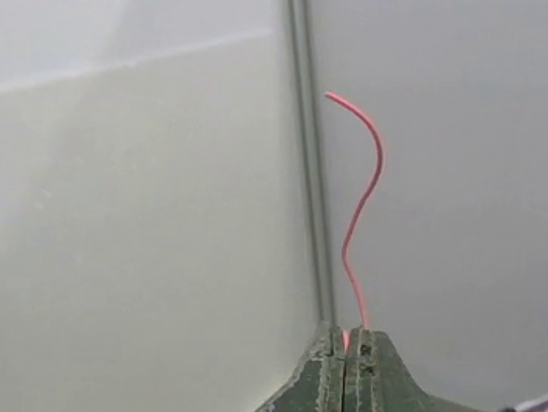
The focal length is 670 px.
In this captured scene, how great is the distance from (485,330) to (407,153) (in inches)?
11.87

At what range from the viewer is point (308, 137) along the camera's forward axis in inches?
42.61

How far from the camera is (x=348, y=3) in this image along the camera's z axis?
38.17 inches

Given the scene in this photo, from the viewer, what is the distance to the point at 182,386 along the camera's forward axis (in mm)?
954

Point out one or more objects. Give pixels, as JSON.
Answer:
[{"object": "single red strand", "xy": [379, 159]}]

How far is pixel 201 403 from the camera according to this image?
99.0 cm

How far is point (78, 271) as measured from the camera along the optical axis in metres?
0.80

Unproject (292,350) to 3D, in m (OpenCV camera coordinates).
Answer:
(0.035, 0.251, 1.158)

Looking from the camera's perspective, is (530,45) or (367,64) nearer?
(530,45)

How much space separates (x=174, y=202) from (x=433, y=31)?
0.41m

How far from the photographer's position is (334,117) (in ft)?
3.45

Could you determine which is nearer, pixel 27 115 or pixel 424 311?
pixel 27 115

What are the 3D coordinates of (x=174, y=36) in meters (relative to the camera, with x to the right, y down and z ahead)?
(-0.117, -0.205, 0.859)

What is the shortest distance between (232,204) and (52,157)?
29.4 centimetres

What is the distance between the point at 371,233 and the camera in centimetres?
108.4

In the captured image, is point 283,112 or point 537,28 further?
point 283,112

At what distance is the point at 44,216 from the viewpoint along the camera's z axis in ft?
2.47

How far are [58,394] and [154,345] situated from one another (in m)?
0.14
